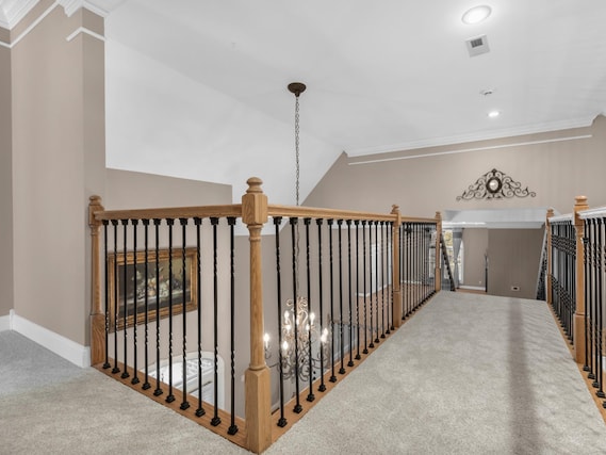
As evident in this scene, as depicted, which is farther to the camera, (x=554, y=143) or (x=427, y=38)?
(x=554, y=143)

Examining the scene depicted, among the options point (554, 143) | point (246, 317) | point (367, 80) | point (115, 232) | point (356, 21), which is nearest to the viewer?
point (115, 232)

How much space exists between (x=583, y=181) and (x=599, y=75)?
1.86 metres

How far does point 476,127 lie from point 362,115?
1.94 metres

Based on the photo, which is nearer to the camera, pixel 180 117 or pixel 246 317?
pixel 180 117

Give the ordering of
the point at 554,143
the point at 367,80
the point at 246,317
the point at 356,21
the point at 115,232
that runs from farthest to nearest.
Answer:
the point at 246,317
the point at 554,143
the point at 367,80
the point at 356,21
the point at 115,232

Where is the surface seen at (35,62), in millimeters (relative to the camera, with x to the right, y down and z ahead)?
(-2203, -1365, 2893)

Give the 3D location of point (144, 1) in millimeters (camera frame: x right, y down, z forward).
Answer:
(-1248, -1783, 2729)

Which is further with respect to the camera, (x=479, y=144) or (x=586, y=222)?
(x=479, y=144)

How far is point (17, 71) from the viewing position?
3121 millimetres

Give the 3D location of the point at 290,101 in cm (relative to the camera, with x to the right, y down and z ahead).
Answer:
(-17, -173, 468)

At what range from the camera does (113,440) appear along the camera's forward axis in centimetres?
153

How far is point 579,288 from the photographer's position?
2250mm

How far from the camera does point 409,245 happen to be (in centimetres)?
394

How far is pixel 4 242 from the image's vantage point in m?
3.14

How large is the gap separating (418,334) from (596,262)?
1.41 metres

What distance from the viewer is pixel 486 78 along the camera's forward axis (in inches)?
150

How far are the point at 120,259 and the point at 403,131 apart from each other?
4723 millimetres

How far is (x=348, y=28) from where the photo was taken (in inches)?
117

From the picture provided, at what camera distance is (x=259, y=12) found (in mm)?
2796

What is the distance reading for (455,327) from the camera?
3.02m

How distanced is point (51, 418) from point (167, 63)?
132 inches

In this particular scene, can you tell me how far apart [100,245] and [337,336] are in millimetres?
7306
